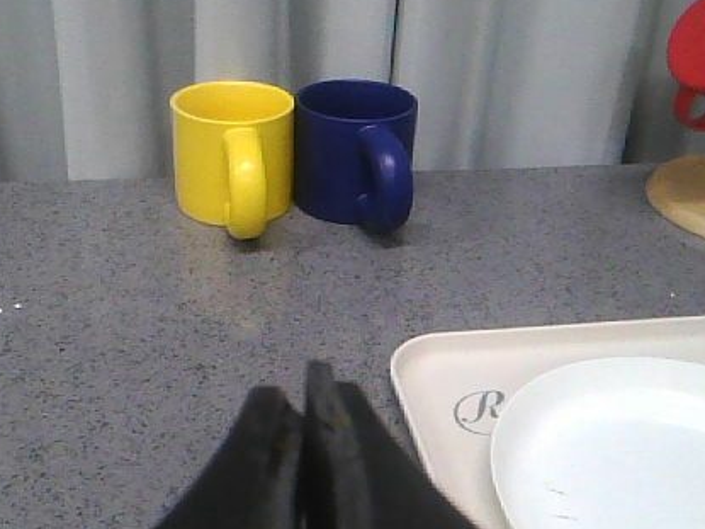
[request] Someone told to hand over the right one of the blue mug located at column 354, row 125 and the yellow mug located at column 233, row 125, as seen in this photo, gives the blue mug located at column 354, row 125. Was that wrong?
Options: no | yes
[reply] no
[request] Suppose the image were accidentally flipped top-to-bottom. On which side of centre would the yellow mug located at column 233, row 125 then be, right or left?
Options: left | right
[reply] left
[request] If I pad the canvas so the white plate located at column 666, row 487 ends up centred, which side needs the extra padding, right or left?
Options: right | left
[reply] right
